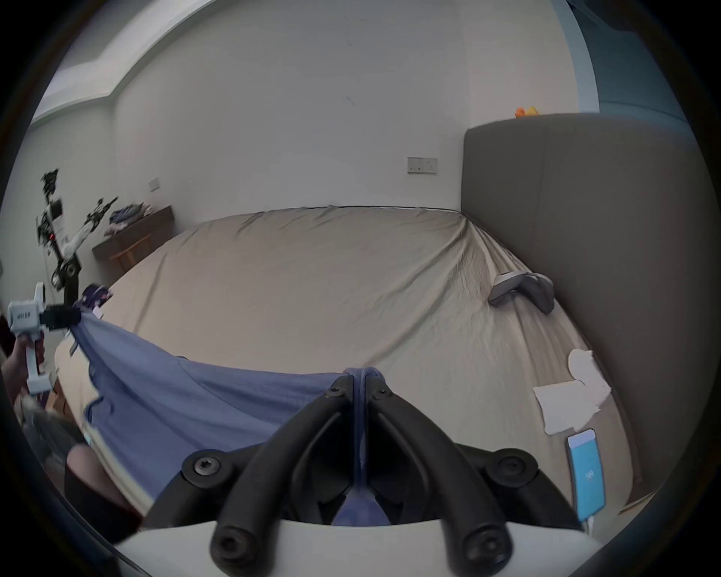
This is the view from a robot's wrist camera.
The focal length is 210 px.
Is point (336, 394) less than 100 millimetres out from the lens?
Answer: yes
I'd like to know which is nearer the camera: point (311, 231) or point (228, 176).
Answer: Point (311, 231) is closest.
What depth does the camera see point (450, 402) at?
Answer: 268 millimetres or so.
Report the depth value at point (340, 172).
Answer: Maybe 1124 millimetres.
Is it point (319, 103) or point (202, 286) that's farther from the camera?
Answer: Point (319, 103) is further away.
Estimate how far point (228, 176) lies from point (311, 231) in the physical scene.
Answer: Roughly 892 millimetres in a straight line.
